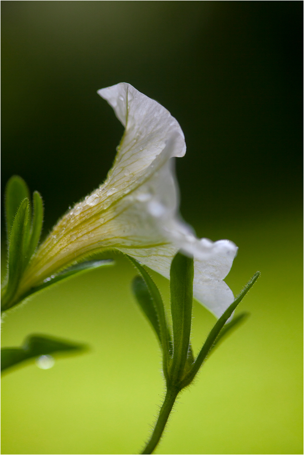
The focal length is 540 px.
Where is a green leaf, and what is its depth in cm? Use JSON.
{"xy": [180, 311], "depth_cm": 8.3}
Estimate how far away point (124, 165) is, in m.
0.09
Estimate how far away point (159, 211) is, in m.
0.07
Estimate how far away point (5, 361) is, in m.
0.09
